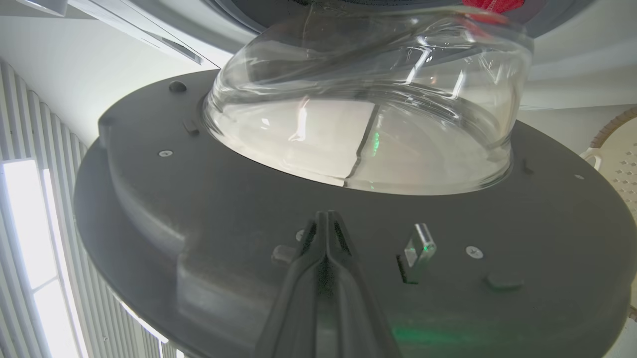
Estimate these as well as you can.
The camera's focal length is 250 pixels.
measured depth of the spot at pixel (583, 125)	48.7 cm
